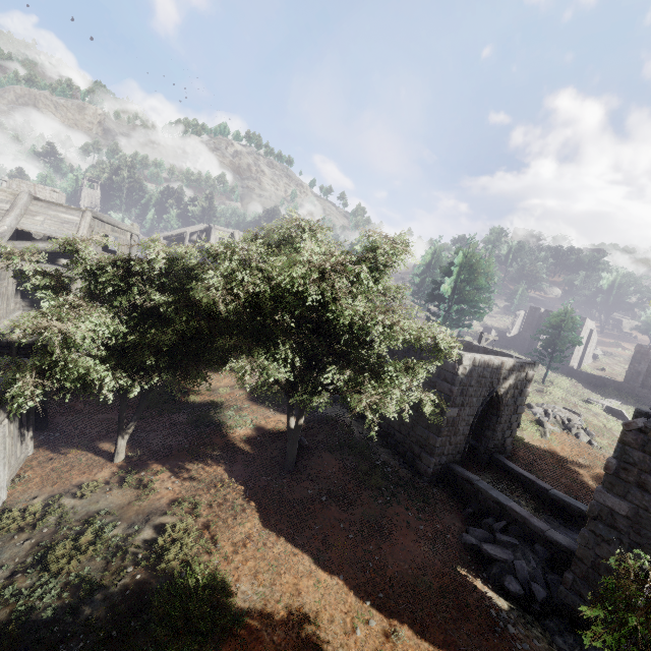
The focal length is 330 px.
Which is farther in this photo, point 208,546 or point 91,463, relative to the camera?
point 91,463

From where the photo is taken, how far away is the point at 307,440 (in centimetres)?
1298

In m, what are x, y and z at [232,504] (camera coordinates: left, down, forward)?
(2.71, 5.19, 9.46)

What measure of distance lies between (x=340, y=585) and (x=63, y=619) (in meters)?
5.81

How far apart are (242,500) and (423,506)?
6158 mm

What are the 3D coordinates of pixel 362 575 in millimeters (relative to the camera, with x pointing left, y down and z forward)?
(-929, 6251, 8148)

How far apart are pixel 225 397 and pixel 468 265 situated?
22621 millimetres

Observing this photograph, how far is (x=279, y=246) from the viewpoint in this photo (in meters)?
10.8

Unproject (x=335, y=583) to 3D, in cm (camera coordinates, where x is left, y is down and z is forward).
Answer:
(-23, 618, 780)

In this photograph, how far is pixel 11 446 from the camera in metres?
10.1

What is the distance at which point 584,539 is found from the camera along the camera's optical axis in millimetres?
8477

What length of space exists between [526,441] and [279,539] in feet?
51.6

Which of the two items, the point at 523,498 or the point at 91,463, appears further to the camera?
the point at 523,498

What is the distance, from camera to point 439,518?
11.0 metres

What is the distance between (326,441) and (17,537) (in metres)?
9.36

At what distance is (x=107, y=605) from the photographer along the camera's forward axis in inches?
269

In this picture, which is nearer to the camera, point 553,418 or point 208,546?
point 208,546

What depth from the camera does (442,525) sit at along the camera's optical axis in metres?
10.6

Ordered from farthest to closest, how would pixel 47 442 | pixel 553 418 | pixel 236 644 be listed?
pixel 553 418 → pixel 47 442 → pixel 236 644

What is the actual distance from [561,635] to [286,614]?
7213 mm

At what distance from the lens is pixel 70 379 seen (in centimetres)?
809

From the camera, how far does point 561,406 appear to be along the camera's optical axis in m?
26.1

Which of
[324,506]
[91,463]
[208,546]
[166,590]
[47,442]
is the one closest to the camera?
[166,590]
